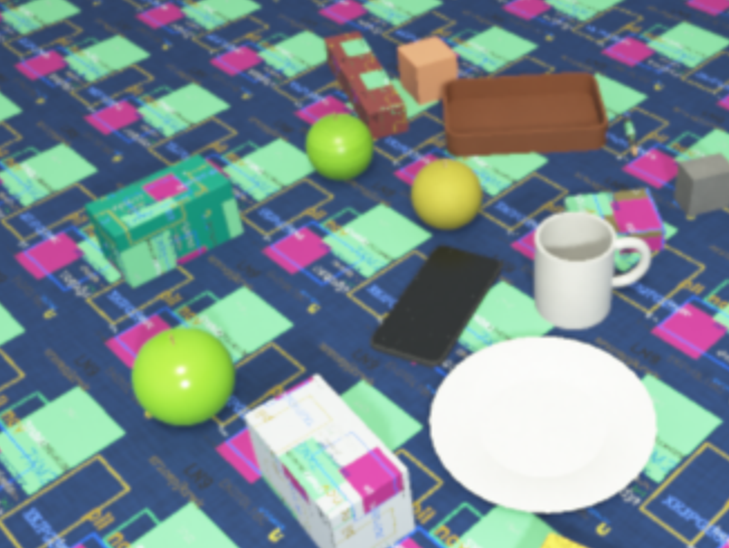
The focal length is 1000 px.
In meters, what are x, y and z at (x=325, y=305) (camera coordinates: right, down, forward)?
(-0.037, 0.031, 0.976)

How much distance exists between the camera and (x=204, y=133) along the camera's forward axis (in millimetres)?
1221

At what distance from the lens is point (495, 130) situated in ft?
3.820

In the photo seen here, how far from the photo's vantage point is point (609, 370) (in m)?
0.857

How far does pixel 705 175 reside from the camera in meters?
0.992

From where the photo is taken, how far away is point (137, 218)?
0.996 meters

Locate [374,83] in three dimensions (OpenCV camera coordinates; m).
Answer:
(0.014, -0.225, 1.200)

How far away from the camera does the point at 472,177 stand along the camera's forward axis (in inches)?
39.79

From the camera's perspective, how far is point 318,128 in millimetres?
1091

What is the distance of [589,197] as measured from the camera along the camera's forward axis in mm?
1017

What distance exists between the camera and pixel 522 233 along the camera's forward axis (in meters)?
1.026
